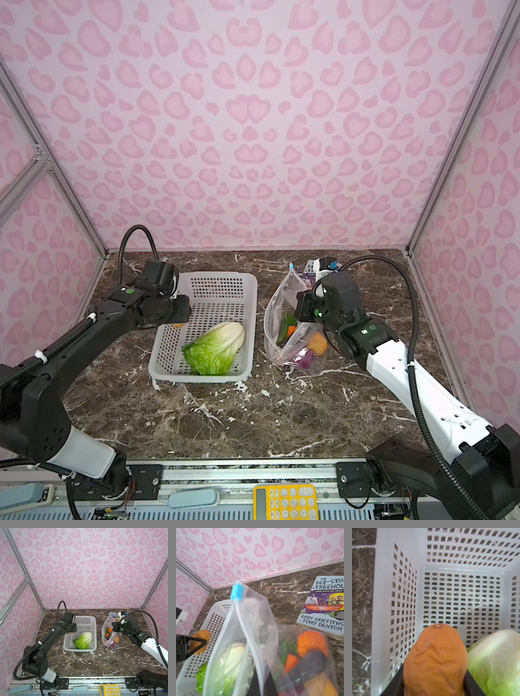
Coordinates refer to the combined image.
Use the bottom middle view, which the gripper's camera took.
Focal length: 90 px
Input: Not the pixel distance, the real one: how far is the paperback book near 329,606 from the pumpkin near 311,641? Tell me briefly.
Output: approx 138 millimetres
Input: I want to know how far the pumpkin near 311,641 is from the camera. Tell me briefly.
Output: Approximately 230 millimetres.
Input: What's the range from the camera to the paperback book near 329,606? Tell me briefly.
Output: Roughly 289 millimetres.
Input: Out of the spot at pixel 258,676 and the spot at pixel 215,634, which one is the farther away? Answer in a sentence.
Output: The spot at pixel 215,634 is the more distant one.
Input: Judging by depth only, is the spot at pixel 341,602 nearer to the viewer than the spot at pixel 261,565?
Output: yes
